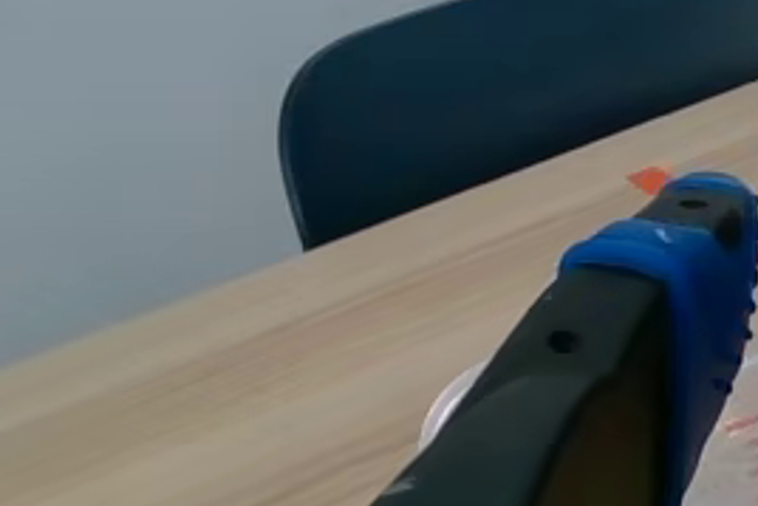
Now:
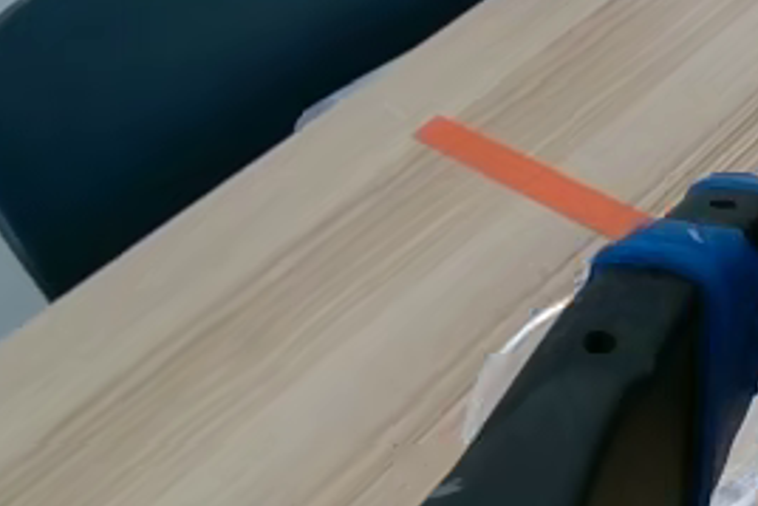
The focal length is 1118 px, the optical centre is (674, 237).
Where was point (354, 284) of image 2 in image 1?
[538, 271]
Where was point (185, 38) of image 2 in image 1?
[475, 86]
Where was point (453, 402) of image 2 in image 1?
hidden
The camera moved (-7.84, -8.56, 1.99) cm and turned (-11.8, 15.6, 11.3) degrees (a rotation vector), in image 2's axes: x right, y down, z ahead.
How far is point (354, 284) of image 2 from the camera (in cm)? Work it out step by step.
In image 1: (538, 271)
Lens distortion: small
Corrected for the turn = (538, 271) rotated by (11.8, -15.6, -11.3) degrees = (194, 93)
Disparity in y = 93 - 284 = -191 px
Pixels from centre = 93 - 237 = -144 px
Depth = (focal length * move down - pixels from centre * move ahead) / disparity = (1118 * (-8.56) - (-144) * 1.99) / (-191) = (-9570.08 - (-286.56)) / (-191) = -9283.52 / (-191) = 48.6 cm
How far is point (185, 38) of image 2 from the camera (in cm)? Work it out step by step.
In image 1: (475, 86)
Lens distortion: small
Corrected for the turn = (475, 86) rotated by (11.8, -15.6, -11.3) degrees = (62, -104)
Disparity in y = -104 - 38 = -142 px
Pixels from centre = -104 - 237 = -341 px
Depth = (focal length * move down - pixels from centre * move ahead) / disparity = (1118 * (-8.56) - (-341) * 1.99) / (-142) = (-9570.08 - (-678.59)) / (-142) = -8891.49 / (-142) = 62.6 cm
